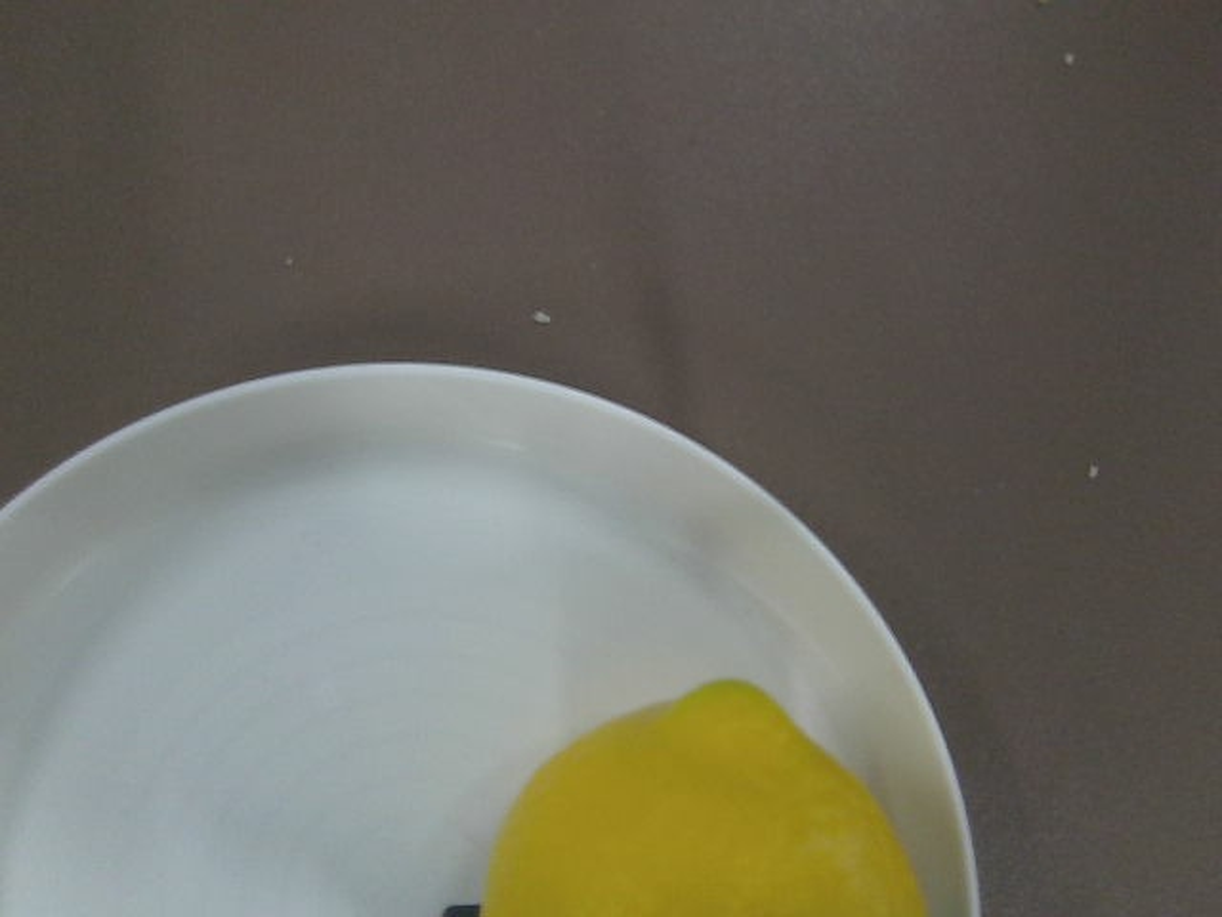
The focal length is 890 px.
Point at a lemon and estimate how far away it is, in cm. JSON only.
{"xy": [697, 803], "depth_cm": 12.5}
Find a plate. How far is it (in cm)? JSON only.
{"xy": [316, 602], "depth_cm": 15.1}
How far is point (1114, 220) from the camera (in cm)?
17.0
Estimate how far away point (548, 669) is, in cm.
15.4
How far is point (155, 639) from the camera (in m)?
0.15
